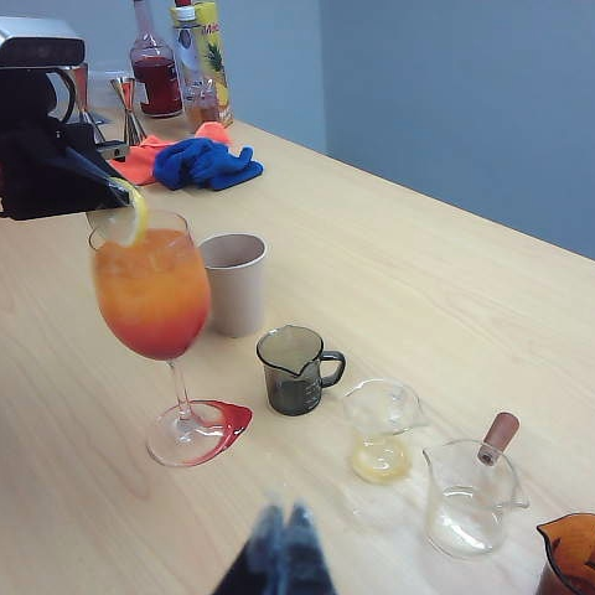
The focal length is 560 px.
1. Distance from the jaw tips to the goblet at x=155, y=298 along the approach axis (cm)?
I'd say 25.9 centimeters.
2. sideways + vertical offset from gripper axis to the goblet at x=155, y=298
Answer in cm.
Go 12.1 centimeters left and 11.9 centimeters down.
